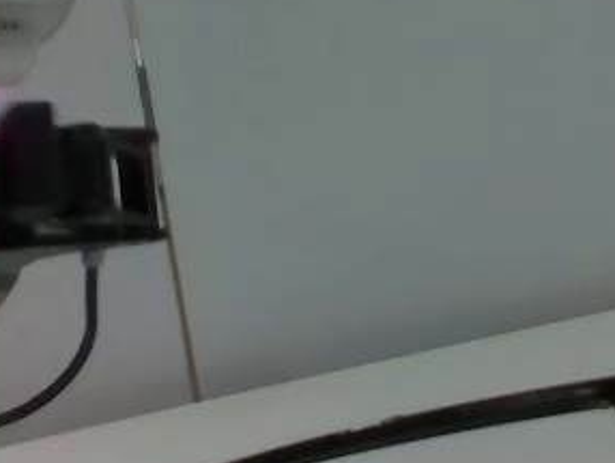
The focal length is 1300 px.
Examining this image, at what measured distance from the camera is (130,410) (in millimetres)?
826

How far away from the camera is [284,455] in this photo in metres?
0.736

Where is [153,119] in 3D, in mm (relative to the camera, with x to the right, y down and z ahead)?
(-93, -68, 789)

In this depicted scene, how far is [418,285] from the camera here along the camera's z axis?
0.850 meters

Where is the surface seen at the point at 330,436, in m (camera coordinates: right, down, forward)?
(0.013, 0.116, 0.751)

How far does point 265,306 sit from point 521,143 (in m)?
0.196

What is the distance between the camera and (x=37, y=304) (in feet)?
2.638

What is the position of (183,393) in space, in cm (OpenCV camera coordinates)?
(-7.7, 10.1, 83.0)

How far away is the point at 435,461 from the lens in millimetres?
707

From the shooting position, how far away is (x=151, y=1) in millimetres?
772

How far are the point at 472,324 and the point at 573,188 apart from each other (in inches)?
4.41

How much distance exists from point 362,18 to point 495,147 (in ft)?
0.406

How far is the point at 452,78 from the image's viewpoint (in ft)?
2.694

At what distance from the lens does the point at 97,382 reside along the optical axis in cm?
82.2

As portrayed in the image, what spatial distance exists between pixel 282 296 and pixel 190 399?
0.086 meters

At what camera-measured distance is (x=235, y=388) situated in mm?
838
